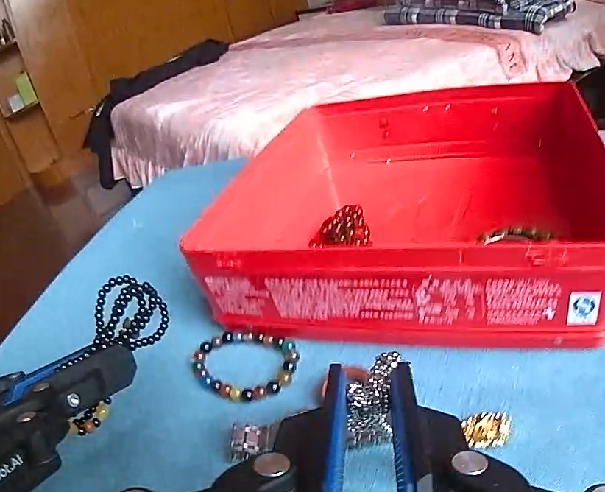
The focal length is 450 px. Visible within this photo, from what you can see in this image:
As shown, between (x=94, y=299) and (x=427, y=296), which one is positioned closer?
(x=427, y=296)

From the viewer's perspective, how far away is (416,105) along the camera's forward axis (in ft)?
1.241

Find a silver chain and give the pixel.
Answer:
(372, 404)

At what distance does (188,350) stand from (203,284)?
52mm

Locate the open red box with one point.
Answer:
(412, 305)

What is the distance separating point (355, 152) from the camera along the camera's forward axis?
43.1 cm

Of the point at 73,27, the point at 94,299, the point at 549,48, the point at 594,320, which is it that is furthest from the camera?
the point at 73,27

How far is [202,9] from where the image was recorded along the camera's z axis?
3064 mm

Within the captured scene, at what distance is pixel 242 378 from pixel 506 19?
4.178 feet

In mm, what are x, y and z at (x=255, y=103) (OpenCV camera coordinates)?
(-106, -300, 923)

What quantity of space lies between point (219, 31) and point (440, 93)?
333.1cm

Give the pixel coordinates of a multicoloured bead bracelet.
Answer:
(246,367)

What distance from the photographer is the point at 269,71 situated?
47.36 inches

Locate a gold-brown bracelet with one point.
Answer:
[515, 235]

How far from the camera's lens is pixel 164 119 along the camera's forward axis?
1.153 meters

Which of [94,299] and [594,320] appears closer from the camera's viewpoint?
[594,320]

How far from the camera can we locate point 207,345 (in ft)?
0.920

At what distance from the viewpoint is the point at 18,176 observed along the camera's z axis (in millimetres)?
3032

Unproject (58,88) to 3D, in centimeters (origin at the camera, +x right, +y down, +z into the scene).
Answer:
(-171.1, -107.1, 266.2)

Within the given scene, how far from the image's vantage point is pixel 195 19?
3069 mm
